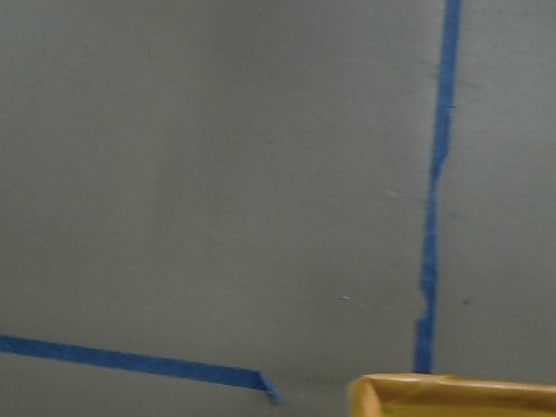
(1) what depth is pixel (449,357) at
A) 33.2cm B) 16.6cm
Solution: A
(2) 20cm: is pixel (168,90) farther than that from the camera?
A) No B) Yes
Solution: B
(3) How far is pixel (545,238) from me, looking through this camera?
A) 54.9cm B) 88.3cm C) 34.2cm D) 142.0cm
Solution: C
